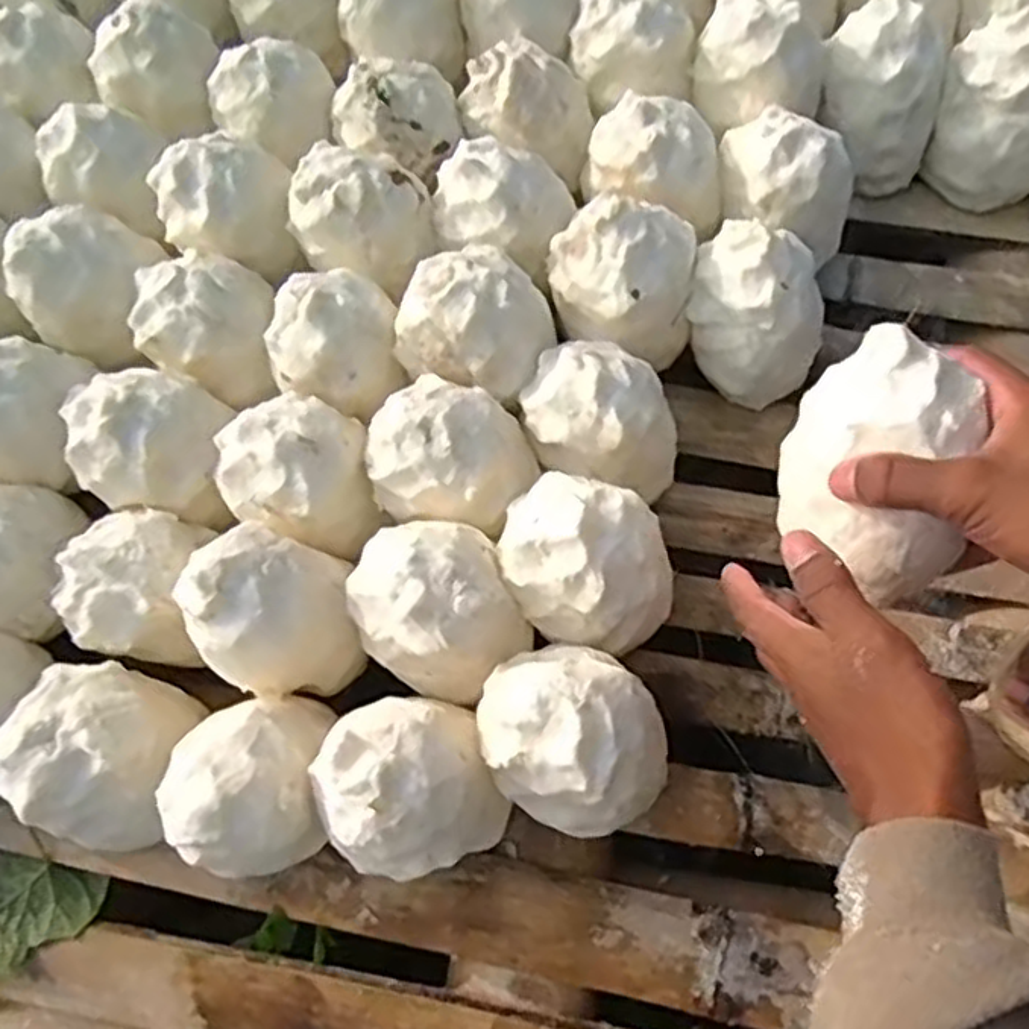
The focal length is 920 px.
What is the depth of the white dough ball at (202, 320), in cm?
54.6
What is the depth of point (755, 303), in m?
0.519
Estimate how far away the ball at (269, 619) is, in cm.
47.4
